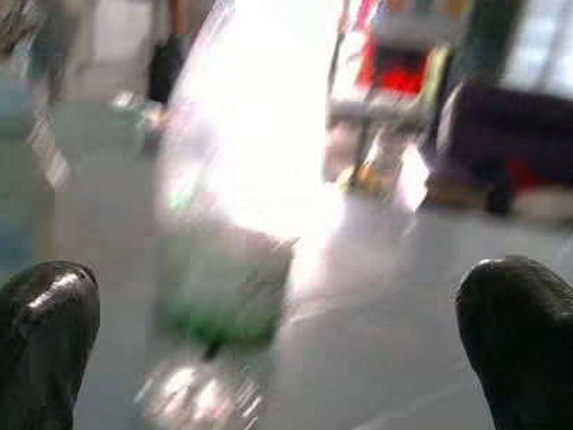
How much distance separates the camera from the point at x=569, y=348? Depth: 7.4 cm.
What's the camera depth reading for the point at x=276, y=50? 20.5 cm or so.
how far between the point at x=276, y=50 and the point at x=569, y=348 approx 15.6 cm
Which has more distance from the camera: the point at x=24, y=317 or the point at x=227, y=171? Probably the point at x=227, y=171.
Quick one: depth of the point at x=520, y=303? That's 8.8 cm.
